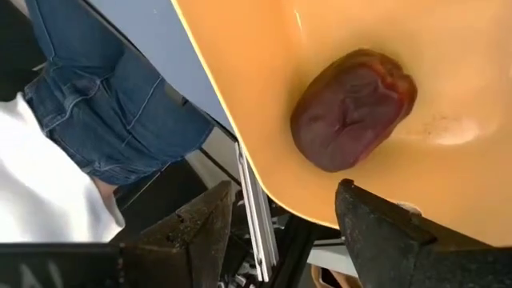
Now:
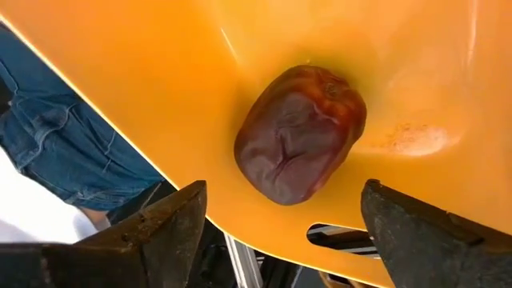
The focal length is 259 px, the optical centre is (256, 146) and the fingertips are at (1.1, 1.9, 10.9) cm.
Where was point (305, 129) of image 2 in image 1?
[368, 100]
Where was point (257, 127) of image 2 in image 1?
[321, 96]
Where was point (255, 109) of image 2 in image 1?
[321, 81]
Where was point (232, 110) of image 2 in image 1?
[290, 86]
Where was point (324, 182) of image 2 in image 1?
[370, 153]
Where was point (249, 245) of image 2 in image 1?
[281, 204]
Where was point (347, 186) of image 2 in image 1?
[378, 166]
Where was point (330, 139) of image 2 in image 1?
[386, 112]
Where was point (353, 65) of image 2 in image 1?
[404, 55]
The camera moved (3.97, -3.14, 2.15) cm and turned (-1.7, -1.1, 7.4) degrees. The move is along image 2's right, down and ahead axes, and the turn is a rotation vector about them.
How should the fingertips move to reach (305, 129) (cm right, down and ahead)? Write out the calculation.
Same point in image 1: (368, 100)
Lens distortion: small
Without the rotation = (368, 100) rotated by (1.7, 1.1, -7.4) degrees = (367, 77)
Disparity in x = 367 - 305 = 62 px
Pixels from centre = 367 - 256 = 111 px
Depth = (focal length · move right - pixels from centre · move ahead) / disparity = (259 · 3.97 - 111 · 2.15) / 62 = (1028.23 - 238.65) / 62 = 789.58 / 62 = 12.7 cm
Right of the camera = (x - centre x) · depth / focal length = (305 - 256) · 12.7 / 259 = 2.4 cm
Down from the camera = (y - centre y) · depth / focal length = (129 - 146) · 12.7 / 259 = -0.8 cm
Offset = (right, down, depth) - fingertips = (2.4, -0.8, 12.7) - (1.1, 1.9, 10.9) = (1.3, -2.7, 1.8) cm
Between the fingers? no
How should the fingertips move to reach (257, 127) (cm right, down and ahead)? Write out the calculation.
Same point in image 1: (321, 96)
Lens distortion: small
Without the rotation = (321, 96) rotated by (1.7, 1.1, -7.4) degrees = (319, 79)
Disparity in x = 319 - 257 = 62 px
Pixels from centre = 319 - 256 = 63 px
Depth = (focal length · move right - pixels from centre · move ahead) / disparity = (259 · 3.97 - 63 · 2.15) / 62 = (1028.23 - 135.45) / 62 = 892.78 / 62 = 14.4 cm
Right of the camera = (x - centre x) · depth / focal length = (257 - 256) · 14.4 / 259 = 0.1 cm
Down from the camera = (y - centre y) · depth / focal length = (127 - 146) · 14.4 / 259 = -1.1 cm
Offset = (right, down, depth) - fingertips = (0.1, -1.1, 14.4) - (1.1, 1.9, 10.9) = (-1.0, -3.0, 3.5) cm
Between the fingers? no
